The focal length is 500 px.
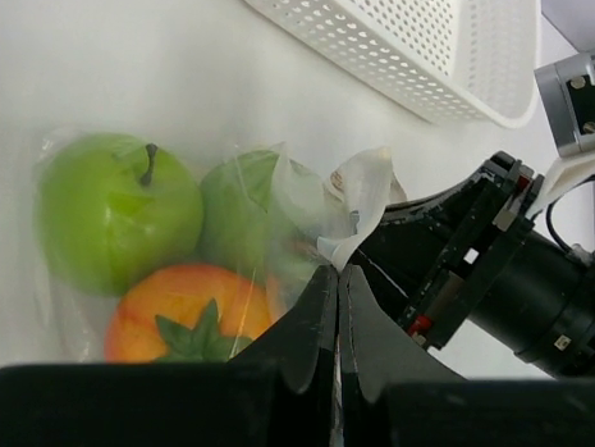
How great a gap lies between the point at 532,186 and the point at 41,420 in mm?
227

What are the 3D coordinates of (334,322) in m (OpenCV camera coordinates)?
(0.008, 0.020, 0.100)

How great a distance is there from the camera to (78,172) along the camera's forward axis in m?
0.237

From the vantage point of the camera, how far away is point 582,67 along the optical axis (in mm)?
195

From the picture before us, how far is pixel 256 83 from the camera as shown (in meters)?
0.374

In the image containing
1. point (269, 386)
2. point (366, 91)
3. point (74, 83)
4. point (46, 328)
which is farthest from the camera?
point (366, 91)

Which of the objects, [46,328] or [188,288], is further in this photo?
[46,328]

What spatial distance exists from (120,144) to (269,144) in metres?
0.142

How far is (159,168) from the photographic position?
25.7 cm

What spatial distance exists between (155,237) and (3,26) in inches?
5.75

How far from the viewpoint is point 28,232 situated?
10.78 inches

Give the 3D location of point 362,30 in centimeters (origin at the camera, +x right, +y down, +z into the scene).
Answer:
(4.5, -13.3, 33.8)

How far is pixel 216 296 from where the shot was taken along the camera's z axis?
23.9 centimetres

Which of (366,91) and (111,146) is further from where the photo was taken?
(366,91)

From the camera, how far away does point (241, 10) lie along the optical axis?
0.372m

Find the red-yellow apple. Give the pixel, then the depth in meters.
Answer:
[175, 306], 0.231 meters

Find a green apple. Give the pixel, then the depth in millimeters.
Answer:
(118, 208), 237 millimeters

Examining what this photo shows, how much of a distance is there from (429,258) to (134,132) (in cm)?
19.4

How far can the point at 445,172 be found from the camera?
510mm
